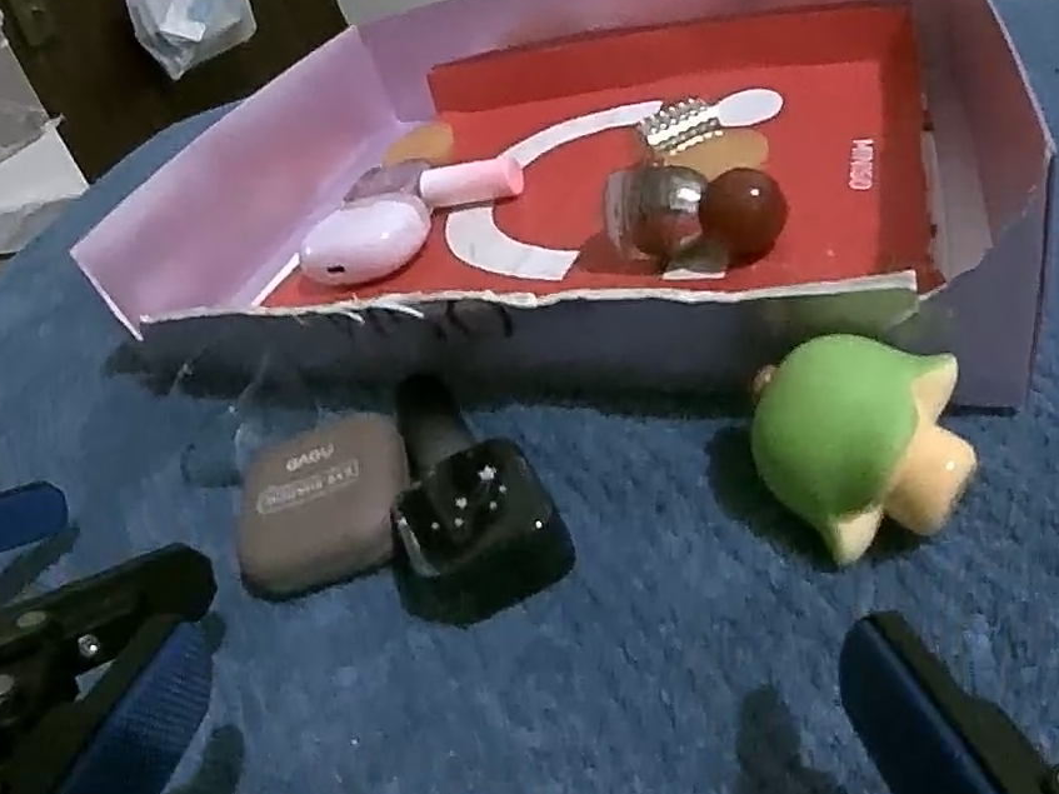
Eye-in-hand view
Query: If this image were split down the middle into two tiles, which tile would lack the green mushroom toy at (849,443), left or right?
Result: left
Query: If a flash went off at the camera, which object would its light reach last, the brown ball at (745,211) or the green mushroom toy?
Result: the brown ball
